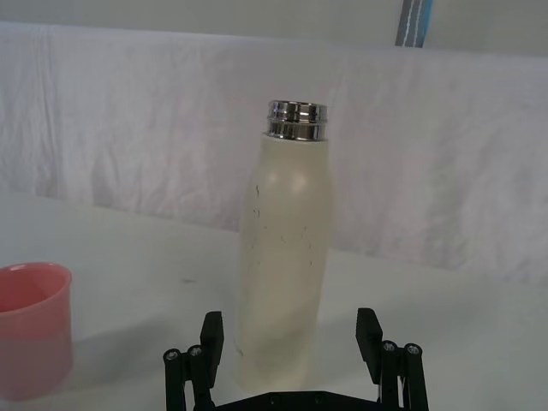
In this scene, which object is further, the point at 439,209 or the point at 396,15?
the point at 396,15

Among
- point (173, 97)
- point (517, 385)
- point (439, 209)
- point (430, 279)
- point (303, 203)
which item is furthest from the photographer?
point (173, 97)

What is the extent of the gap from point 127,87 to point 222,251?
1.146ft

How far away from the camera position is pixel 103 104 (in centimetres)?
61.8

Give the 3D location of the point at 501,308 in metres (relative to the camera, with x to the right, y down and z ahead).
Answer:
(0.276, 0.120, 0.411)

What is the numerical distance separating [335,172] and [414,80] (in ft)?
0.581

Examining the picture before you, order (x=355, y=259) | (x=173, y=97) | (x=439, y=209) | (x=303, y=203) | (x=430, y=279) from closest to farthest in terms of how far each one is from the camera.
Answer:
1. (x=303, y=203)
2. (x=430, y=279)
3. (x=355, y=259)
4. (x=439, y=209)
5. (x=173, y=97)

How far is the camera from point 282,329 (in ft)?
0.793

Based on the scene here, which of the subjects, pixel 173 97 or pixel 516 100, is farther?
pixel 173 97

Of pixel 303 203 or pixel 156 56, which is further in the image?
pixel 156 56

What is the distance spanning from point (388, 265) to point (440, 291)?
81 millimetres

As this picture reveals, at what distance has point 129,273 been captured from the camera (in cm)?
42.0

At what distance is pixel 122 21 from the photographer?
0.812 m

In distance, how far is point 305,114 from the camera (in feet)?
0.693

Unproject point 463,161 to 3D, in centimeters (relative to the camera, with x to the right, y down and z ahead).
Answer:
(28.4, -7.5, 51.0)

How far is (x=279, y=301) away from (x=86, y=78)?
1.961 feet

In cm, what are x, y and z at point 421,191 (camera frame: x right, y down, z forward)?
(23.0, -3.1, 53.4)

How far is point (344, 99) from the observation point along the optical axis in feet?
1.693

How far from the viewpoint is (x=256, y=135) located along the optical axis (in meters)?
0.566

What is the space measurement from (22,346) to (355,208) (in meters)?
0.463

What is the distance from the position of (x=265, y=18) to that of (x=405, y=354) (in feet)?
2.508

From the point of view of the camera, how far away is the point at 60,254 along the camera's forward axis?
0.448 m

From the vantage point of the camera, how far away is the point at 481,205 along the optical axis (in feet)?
1.721
